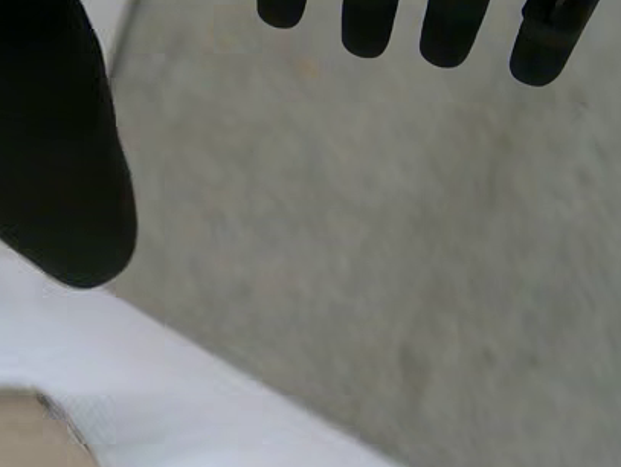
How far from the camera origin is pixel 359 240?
2.340 feet

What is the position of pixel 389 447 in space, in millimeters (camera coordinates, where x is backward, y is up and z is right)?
(-670, -240, 88)

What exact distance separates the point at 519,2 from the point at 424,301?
32.9 cm

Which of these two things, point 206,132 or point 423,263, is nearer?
point 423,263

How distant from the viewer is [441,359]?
0.656m

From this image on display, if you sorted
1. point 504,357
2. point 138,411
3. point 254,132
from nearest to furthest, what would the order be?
point 138,411, point 504,357, point 254,132

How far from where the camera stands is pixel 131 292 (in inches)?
34.10

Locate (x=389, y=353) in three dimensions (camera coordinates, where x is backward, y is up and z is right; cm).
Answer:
(-68.2, -13.5, 8.9)

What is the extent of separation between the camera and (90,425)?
0.471 meters

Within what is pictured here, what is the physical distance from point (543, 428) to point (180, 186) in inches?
21.38

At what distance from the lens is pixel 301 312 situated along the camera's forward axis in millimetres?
738

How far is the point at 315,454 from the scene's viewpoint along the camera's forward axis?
1.962 ft

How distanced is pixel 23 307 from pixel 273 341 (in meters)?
0.302

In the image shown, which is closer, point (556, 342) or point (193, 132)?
point (556, 342)

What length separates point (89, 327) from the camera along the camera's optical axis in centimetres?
69.3

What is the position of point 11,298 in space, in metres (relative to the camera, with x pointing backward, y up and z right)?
(-0.689, -0.077, -0.359)

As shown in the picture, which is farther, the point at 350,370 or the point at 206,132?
the point at 206,132

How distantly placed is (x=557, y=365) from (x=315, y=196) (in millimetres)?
327

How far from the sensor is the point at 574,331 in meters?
0.602

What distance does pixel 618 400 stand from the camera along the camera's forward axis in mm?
579

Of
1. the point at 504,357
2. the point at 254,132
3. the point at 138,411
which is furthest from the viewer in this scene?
the point at 254,132

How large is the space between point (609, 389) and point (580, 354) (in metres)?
0.040

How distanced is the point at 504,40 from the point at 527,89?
60mm
